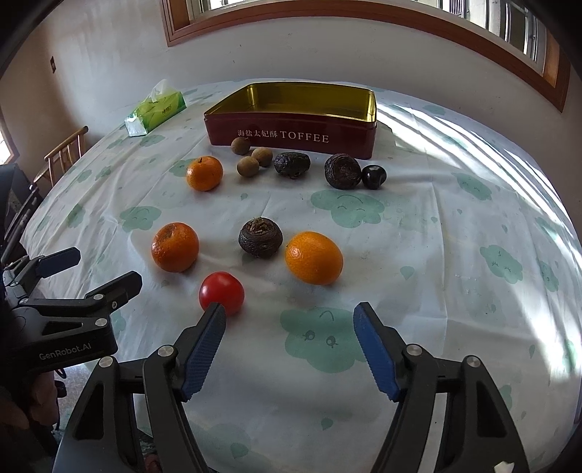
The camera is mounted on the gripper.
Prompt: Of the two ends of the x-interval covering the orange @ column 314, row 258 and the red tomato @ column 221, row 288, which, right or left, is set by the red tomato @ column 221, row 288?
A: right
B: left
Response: B

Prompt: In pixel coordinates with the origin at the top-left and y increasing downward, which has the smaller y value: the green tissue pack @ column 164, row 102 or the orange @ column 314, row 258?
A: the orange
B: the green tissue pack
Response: B

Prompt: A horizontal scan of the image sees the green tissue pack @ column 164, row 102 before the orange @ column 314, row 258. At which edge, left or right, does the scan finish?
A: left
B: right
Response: B

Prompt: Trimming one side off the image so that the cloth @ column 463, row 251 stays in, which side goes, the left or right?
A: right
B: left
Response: B

